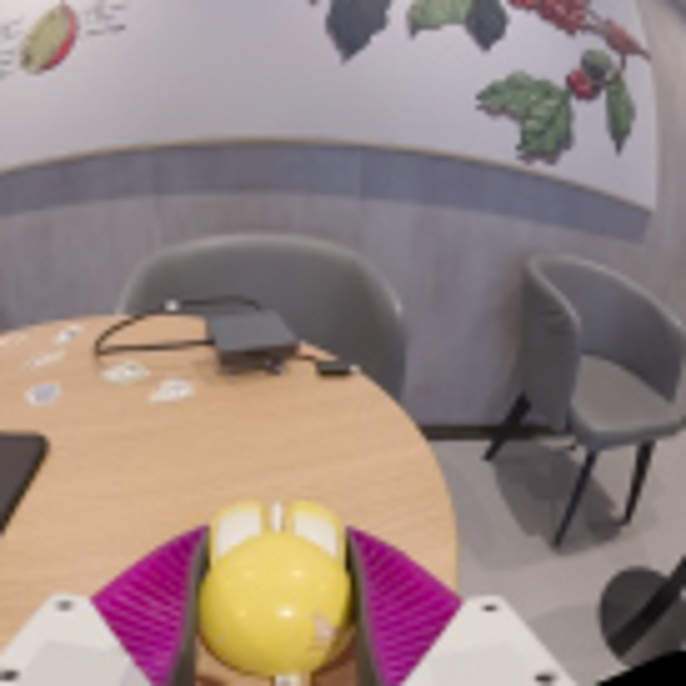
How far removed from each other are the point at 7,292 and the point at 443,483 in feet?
5.445

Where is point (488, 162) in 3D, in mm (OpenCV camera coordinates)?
(476, -575, 1258)

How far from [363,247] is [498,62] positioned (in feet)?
2.604

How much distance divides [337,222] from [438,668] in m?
1.334

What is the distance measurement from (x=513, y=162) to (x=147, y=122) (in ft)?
3.718

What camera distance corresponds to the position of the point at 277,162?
122.7 centimetres

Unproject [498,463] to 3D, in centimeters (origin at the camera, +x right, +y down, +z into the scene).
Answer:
(63.6, 46.1, 163.8)

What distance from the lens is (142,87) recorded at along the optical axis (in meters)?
1.036

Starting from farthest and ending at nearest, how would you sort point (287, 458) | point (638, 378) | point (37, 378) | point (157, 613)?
point (638, 378) > point (37, 378) > point (287, 458) > point (157, 613)

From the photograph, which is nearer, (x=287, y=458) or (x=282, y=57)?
(x=287, y=458)

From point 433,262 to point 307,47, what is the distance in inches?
31.04

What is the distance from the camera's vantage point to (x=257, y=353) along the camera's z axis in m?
0.360

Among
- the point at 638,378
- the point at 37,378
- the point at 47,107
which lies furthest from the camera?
the point at 638,378

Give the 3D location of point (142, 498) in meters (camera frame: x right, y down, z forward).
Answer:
(-0.111, 0.086, 0.216)

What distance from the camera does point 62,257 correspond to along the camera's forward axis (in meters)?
1.250

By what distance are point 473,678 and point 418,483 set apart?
19.2 centimetres

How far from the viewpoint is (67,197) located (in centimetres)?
116.8

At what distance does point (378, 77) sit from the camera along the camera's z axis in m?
1.112

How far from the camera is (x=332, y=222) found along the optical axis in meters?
1.330

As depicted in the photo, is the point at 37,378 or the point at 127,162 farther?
the point at 127,162

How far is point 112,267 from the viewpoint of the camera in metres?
1.297

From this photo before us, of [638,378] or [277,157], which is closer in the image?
[277,157]

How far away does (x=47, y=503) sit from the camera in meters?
0.196
